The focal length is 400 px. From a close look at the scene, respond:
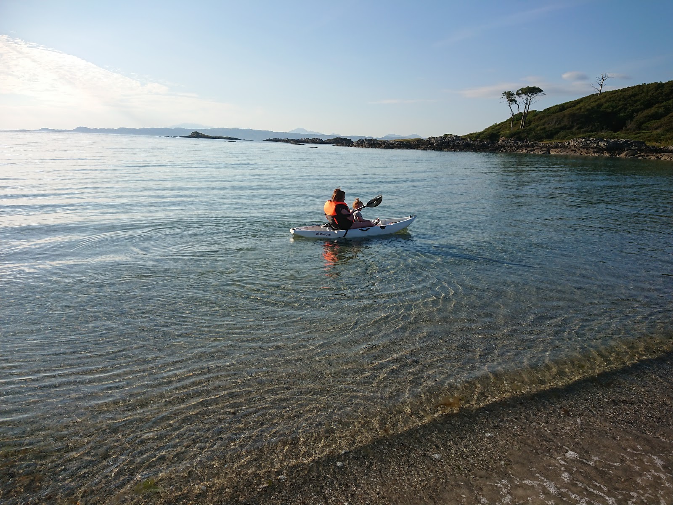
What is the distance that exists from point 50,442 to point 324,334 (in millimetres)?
5187

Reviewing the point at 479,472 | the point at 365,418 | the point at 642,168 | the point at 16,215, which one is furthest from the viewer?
the point at 642,168

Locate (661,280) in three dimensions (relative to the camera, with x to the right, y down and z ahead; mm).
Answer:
(10609, 913, 12945)

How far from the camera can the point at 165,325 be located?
9.55 metres

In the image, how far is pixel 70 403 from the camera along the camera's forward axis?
661cm

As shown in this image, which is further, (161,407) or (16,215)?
(16,215)

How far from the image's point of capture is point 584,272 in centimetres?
1368

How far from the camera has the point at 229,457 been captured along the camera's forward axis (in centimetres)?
544

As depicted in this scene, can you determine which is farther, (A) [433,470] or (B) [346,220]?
(B) [346,220]

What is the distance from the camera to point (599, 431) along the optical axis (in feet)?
19.5

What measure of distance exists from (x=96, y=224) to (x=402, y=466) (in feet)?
67.9

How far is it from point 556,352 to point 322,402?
5.19 meters

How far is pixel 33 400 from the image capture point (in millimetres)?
6695

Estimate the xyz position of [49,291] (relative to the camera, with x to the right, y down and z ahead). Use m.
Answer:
(-8.42, 1.14, 11.62)

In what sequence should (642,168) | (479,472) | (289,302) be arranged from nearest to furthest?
(479,472), (289,302), (642,168)

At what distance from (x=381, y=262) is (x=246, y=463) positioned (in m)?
10.6

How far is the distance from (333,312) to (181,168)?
157 ft

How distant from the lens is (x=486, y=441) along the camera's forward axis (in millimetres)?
5746

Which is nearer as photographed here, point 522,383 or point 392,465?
point 392,465

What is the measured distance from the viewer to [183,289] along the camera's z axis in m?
11.9

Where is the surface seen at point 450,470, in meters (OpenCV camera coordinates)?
(1.49, 2.85, 5.19)

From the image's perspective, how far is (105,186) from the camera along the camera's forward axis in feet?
109

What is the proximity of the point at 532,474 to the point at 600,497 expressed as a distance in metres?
0.74
